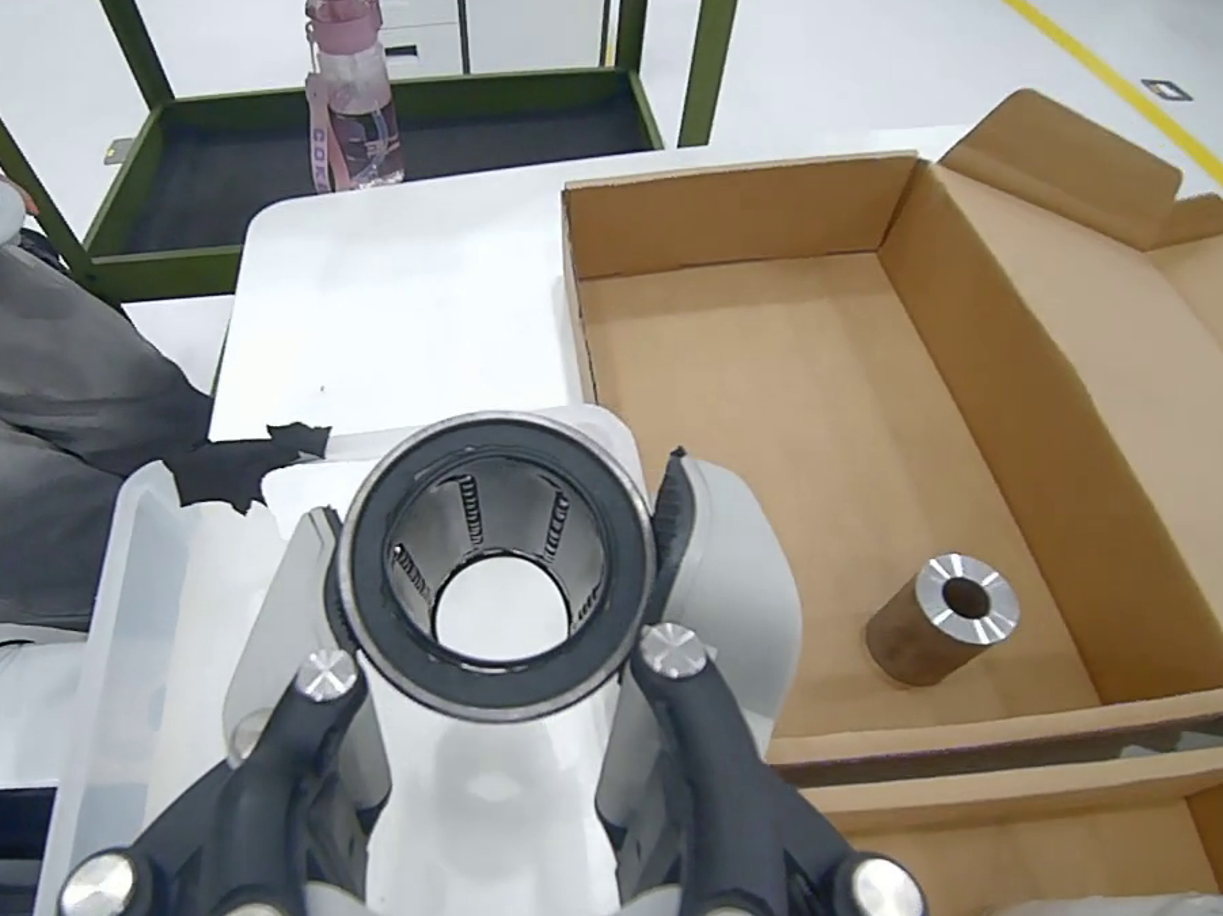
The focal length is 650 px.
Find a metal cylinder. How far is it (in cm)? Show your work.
Location: (957, 608)
Endpoints: (891, 675), (995, 570)
Apparent size = √((995 - 891)² + (675 - 570)²) = 148 px
Real size ≈ 6.0 cm
Depth = focal length · real size / apparent size = 650 · 6.0 / 148 = 26.4 cm
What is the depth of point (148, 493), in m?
0.253
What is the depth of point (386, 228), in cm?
47.2
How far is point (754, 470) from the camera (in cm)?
33.9
